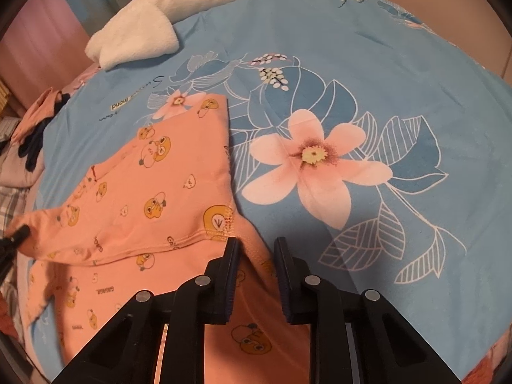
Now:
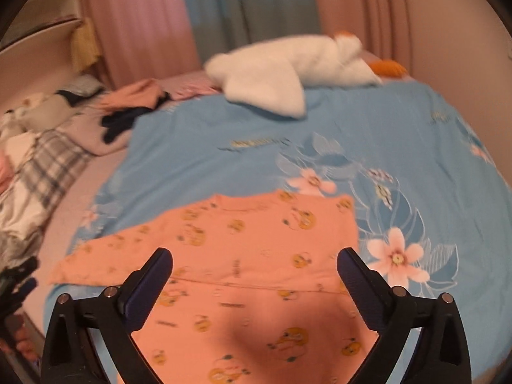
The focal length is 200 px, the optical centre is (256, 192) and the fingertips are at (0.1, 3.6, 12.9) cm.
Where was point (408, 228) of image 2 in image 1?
[324, 106]
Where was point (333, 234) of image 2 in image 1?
[190, 151]
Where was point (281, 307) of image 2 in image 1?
[139, 281]
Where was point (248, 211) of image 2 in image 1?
[113, 168]
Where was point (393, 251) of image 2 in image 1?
[303, 144]
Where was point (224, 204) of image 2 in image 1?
[97, 173]
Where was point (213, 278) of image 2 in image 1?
[82, 258]
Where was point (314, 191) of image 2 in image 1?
[177, 111]
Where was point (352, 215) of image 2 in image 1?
[218, 116]
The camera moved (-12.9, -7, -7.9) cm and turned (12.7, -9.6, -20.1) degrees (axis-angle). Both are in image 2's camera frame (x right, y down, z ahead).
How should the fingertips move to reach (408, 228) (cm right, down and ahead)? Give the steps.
Match in image 1: (324, 106)
Lens distortion: too large to triangulate
Depth by eye ≈ 24.5 cm
Right of the camera ≈ 23.9 cm
Down from the camera ≈ 5.6 cm
Offset = (right, down, depth) − fingertips = (23.9, 5.6, 24.5) − (0.1, 3.6, 12.9) = (23.8, 2.0, 11.6) cm
Between the fingers? no
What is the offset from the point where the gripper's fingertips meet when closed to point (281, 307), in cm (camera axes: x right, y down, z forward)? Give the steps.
Match in image 1: (139, 281)
Lens distortion: too large to triangulate
Depth by eye ≈ 21.4 cm
Right of the camera ≈ 3.0 cm
Down from the camera ≈ 14.1 cm
Offset = (right, down, depth) − fingertips = (3.0, 14.1, 21.4) − (0.1, 3.6, 12.9) = (2.9, 10.5, 8.5) cm
Between the fingers? no
